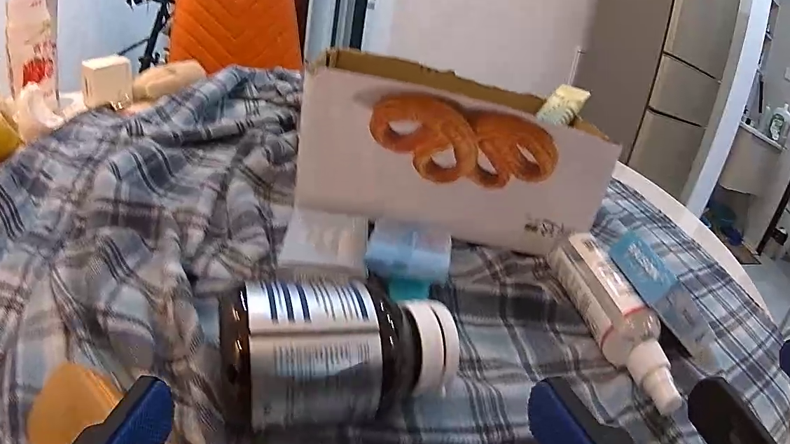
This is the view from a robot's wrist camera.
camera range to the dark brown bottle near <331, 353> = 5.3 inches
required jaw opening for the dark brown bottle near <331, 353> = 1.9 inches
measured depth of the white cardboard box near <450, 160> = 10.1 inches
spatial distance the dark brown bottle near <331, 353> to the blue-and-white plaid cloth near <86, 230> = 7.2 inches
